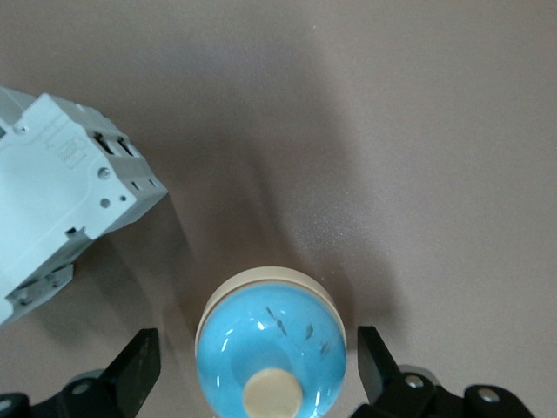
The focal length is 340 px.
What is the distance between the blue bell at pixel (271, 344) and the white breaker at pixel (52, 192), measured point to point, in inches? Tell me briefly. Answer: ~3.4 inches
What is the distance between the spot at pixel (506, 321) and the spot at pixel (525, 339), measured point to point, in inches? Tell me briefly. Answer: ~0.5 inches
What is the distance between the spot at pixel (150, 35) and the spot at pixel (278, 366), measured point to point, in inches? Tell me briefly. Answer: ~5.2 inches
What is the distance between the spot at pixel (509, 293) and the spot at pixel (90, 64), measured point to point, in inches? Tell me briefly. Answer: ~8.1 inches
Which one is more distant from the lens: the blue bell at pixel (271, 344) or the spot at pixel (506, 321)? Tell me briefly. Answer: Looks like the spot at pixel (506, 321).
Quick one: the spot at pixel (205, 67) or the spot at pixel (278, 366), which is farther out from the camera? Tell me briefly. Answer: The more distant is the spot at pixel (205, 67).
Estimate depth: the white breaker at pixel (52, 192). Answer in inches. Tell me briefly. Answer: Maybe 4.2 inches.
